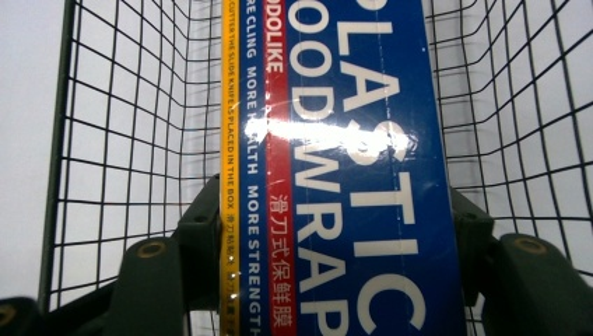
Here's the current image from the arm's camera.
Locate a plastic wrap box with one point.

(336, 174)

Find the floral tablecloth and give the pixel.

I can't find the floral tablecloth in this picture.

depth of point (414, 156)
Report lengths in cm. No need to be exact.

6 cm

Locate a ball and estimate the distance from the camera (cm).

I can't answer that: there isn't a ball in the photo.

Which sits closer to the camera, point (532, 196) or point (396, 74), in this frame?

Point (396, 74)

